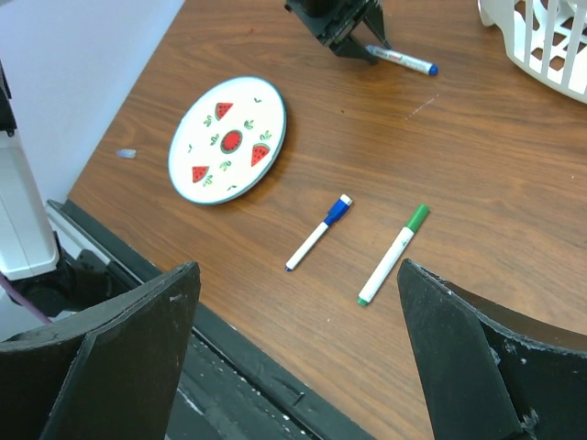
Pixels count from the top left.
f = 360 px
For the green cap at 420,213 to be kept by the crop, which half of the frame should be trimmed off, left or right?
A) right B) left
=> B)
To bring the blue cap at 343,203 within the gripper's grasp, should the gripper travel toward the camera image's left side?
A) no B) yes
=> A)
